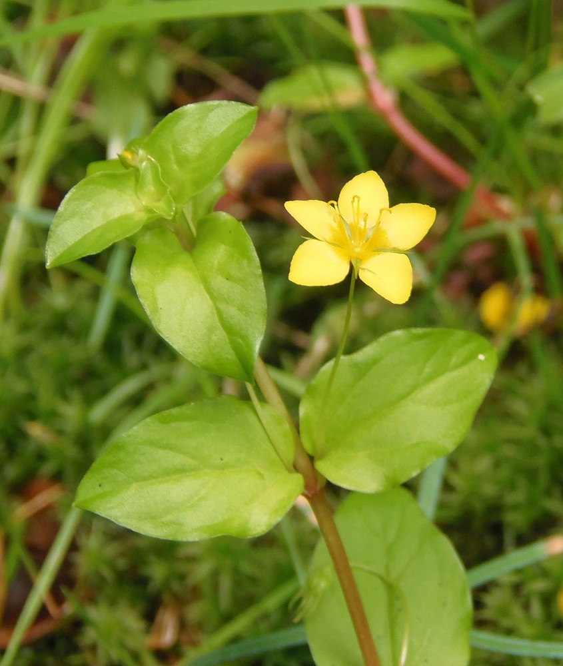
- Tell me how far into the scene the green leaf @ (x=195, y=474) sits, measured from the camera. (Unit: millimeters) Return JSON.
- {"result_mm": 90}
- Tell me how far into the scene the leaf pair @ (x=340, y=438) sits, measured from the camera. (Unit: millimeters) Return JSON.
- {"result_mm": 95}
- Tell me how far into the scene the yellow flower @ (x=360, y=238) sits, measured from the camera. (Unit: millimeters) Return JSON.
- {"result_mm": 93}
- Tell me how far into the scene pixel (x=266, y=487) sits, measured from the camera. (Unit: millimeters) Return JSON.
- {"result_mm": 90}
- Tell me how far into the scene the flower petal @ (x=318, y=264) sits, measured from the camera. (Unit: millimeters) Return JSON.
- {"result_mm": 89}
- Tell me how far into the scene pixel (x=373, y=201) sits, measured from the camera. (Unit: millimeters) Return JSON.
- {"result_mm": 94}
